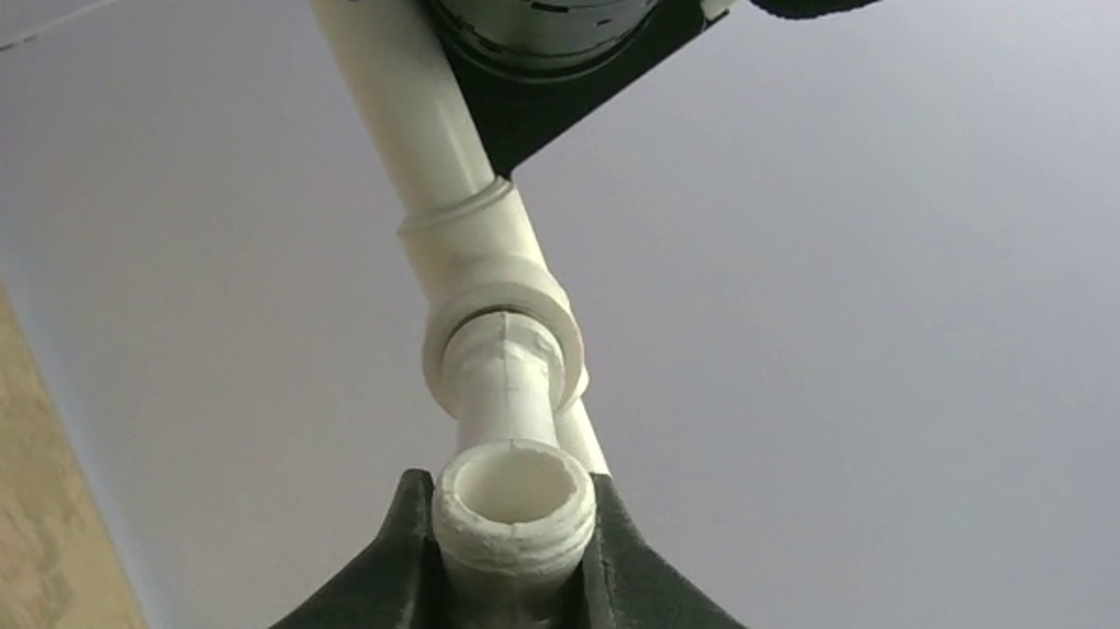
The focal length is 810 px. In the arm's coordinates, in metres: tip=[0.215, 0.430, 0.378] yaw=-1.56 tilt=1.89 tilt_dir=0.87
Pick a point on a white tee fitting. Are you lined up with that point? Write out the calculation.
White tee fitting: pixel (503, 323)
Spot straight below the gripper: left of the image
Gap right in the image ~ -0.031 m, after correcting for the viewing angle (in raw pixels, the point is right of the landing spot)
Gap up in the image ~ 0.026 m
Image right, in the arm's axes = (cos(yaw), sin(yaw)) = (cos(-1.56), sin(-1.56)) = (0.011, -1.000)
Image up, in the arm's axes = (-sin(yaw), cos(yaw)) = (1.000, 0.011)
Move = gap right * image right + gap up * image up = -0.031 * (0.011, -1.000) + 0.026 * (1.000, 0.011) = (0.026, 0.031) m
Goal = tip + move = (0.215, 0.430) + (0.026, 0.031) = (0.241, 0.461) m
Length of the move = sqrt(0.026**2 + 0.031**2) = 0.040 m
Lined up (within 0.02 m)? 0.040 >= 0.02, so no
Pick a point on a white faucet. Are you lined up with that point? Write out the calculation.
White faucet: pixel (514, 512)
Spot straight below the gripper: left of the image
Gap right in the image ~ 0.002 m
Gap up in the image ~ -0.032 m
Image right, in the arm's axes = (cos(yaw), sin(yaw)) = (cos(-1.56), sin(-1.56)) = (0.011, -1.000)
Image up, in the arm's axes = (-sin(yaw), cos(yaw)) = (1.000, 0.011)
Move = gap right * image right + gap up * image up = 0.002 * (0.011, -1.000) + (-0.032) * (1.000, 0.011) = (-0.032, -0.002) m
Goal = tip + move = (0.215, 0.430) + (-0.032, -0.002) = (0.183, 0.428) m
Length of the move = sqrt((-0.032)**2 + (-0.002)**2) = 0.032 m
Lined up (within 0.02 m)? 0.032 >= 0.02, so no
